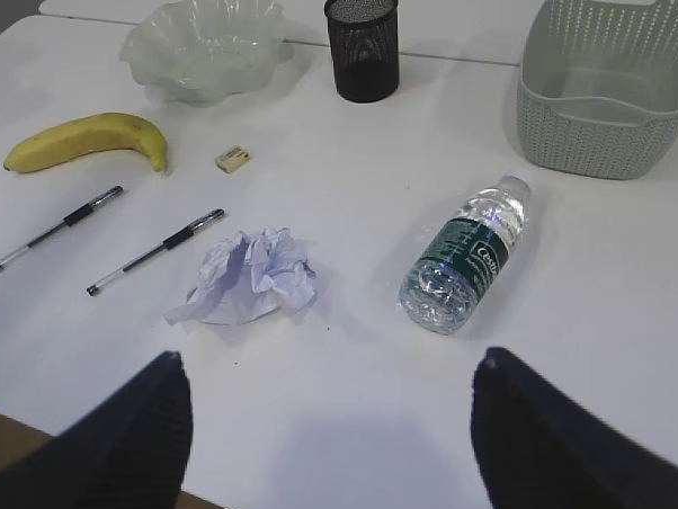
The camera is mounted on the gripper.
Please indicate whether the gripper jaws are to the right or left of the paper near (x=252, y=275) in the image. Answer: right
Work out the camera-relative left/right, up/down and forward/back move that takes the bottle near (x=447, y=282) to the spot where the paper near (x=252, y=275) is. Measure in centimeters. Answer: left: 15.1, up: 0.5, forward: 0.8
